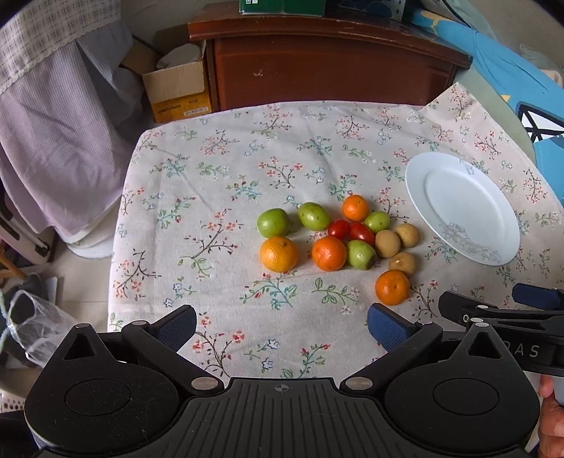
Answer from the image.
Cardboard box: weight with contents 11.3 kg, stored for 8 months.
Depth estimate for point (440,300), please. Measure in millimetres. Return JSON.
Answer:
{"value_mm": 163}
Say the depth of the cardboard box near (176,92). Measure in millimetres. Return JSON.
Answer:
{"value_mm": 438}
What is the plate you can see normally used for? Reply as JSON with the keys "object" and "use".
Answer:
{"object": "plate", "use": "serving or holding food"}
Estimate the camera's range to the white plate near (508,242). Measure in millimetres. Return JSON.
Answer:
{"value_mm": 268}
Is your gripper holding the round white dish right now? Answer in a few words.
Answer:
No, it isn't.
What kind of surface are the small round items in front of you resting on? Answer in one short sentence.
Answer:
They are on a table covered with a pale floral cloth.
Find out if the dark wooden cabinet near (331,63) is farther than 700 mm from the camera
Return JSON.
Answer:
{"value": false}
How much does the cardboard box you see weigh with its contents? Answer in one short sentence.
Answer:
The cardboard box weighs 11.3 kg with its contents.
